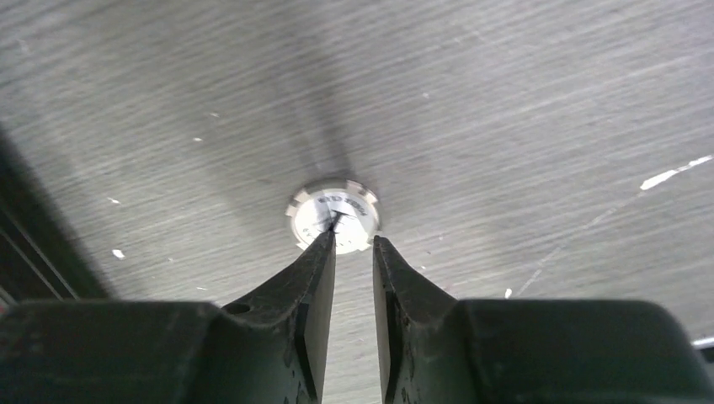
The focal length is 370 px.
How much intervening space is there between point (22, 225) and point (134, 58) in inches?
2.87

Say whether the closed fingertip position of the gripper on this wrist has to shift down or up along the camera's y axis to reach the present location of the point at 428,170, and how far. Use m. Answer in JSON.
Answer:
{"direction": "up", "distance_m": 0.029}

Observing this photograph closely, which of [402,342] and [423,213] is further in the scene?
[423,213]

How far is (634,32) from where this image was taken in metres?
0.114

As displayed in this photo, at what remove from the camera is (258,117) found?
0.122 meters

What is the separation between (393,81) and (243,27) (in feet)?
0.157

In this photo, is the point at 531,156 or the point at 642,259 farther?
the point at 642,259

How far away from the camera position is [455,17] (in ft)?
0.352

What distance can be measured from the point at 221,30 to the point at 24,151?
82 mm

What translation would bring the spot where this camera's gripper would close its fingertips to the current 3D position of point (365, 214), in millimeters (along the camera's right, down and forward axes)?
(6, -12, 0)

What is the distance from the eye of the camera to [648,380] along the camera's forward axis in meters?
0.030

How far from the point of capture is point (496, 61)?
116 millimetres

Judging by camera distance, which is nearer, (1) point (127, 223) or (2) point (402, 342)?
(2) point (402, 342)

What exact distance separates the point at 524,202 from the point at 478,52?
7.0 centimetres

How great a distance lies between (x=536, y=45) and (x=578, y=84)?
23 mm

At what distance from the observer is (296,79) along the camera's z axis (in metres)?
0.115

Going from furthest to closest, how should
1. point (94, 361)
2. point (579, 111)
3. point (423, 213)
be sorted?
point (423, 213) → point (579, 111) → point (94, 361)

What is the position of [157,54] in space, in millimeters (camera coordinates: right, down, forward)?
(-60, -44, 107)

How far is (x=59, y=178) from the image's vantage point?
0.130m

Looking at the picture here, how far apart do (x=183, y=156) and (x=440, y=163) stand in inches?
3.68

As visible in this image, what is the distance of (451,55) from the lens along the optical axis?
0.114 m

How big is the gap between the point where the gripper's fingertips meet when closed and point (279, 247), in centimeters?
3.3

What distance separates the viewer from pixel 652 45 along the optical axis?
11.7cm

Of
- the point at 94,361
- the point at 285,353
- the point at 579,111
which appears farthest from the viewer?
the point at 579,111

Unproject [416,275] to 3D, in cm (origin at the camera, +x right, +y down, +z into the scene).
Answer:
(1.6, 2.0, 9.9)

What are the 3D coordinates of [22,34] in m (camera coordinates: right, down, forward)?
(-0.094, -0.047, 0.101)

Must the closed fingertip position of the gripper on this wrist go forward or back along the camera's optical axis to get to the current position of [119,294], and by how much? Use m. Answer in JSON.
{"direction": "forward", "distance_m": 0.020}
